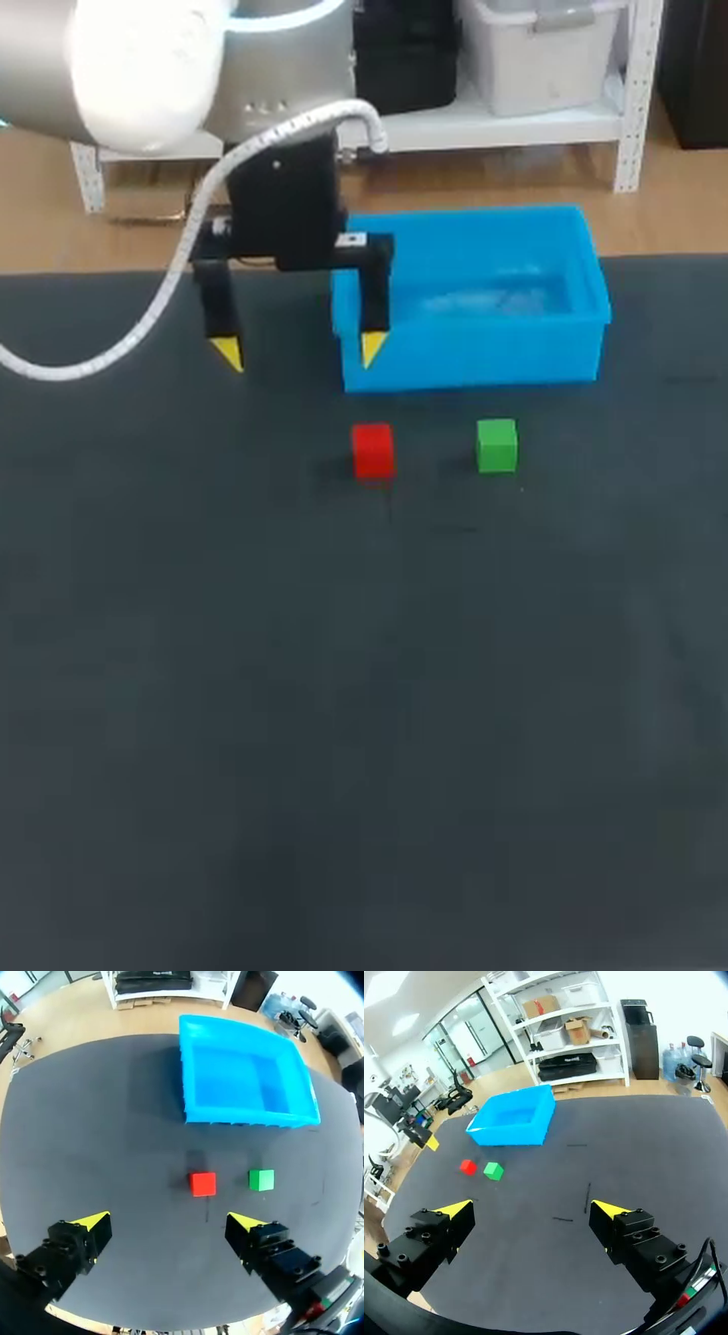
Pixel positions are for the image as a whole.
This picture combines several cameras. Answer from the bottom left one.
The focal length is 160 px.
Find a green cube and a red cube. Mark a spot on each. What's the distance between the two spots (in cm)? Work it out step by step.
Green cube: pixel (261, 1180), depth: about 19.9 cm
Red cube: pixel (202, 1184), depth: about 19.8 cm
Gap in the image plane: about 8.9 cm
Depth gap = 19.9 - 19.8 = 0.1 cm
Straight-line distance = sqrt(gap in the image plane^2 + depth gap^2) = sqrt(8.9^2 + 0.1^2) = 8.9 cm
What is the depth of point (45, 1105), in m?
0.224
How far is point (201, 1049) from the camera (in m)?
0.229
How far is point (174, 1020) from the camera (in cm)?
26.6
